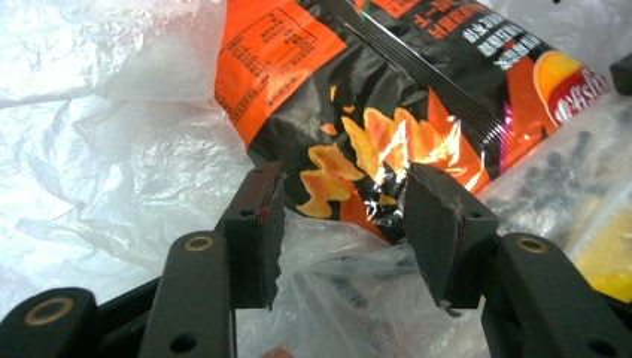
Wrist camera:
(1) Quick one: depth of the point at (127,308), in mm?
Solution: ~64 millimeters
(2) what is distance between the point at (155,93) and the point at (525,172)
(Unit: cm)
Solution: ~19.8 centimeters
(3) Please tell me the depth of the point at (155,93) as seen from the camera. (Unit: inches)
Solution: ~7.8 inches
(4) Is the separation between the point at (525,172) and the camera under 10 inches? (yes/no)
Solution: Yes
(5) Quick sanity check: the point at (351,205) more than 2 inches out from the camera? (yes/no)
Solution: Yes
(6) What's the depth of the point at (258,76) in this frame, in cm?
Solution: ~13.7 centimeters
